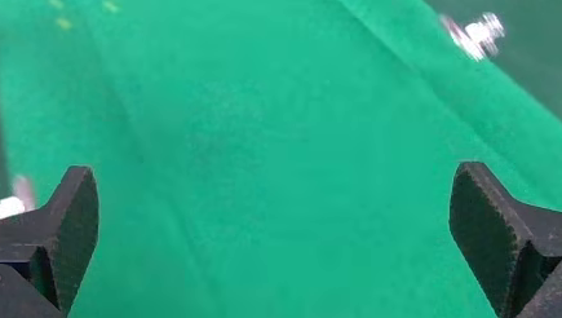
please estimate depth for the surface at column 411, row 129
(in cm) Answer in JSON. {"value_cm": 61.7}
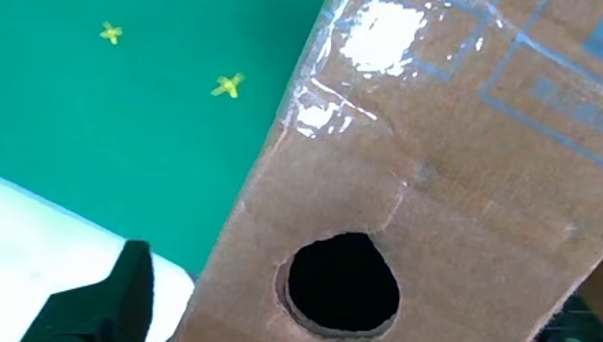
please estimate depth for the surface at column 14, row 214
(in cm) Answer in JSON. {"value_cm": 40.4}
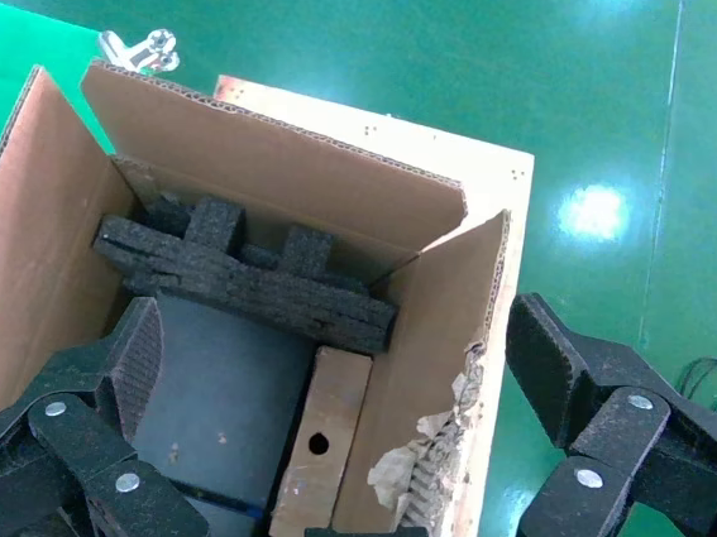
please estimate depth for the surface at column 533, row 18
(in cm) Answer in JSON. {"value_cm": 57.4}
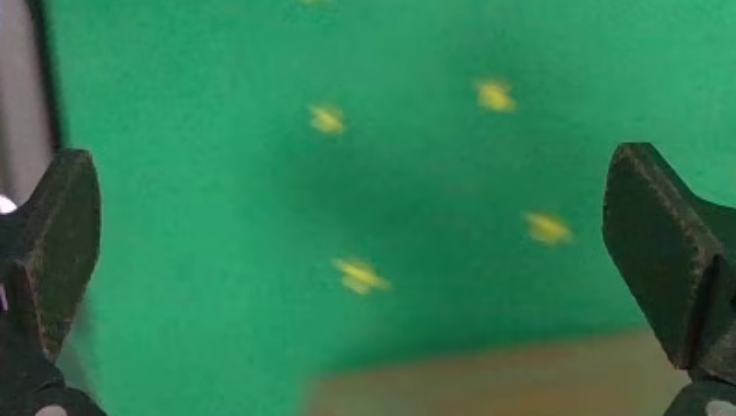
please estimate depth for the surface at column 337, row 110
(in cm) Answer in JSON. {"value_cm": 38.0}
